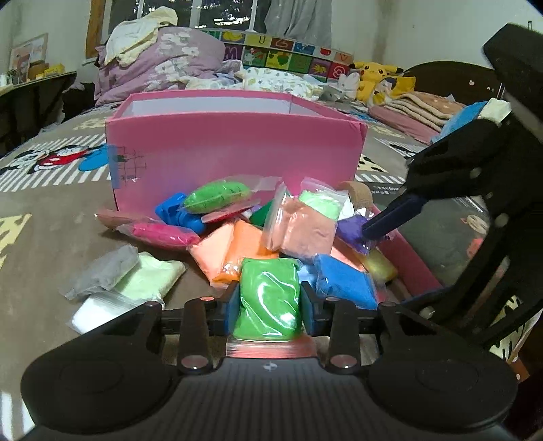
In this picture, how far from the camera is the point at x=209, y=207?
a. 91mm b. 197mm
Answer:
b
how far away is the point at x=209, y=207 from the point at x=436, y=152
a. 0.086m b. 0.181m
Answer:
b
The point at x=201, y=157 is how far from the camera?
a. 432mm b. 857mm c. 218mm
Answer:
c
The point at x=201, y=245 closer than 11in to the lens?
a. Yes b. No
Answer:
a
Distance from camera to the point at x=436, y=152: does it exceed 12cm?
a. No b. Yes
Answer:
b
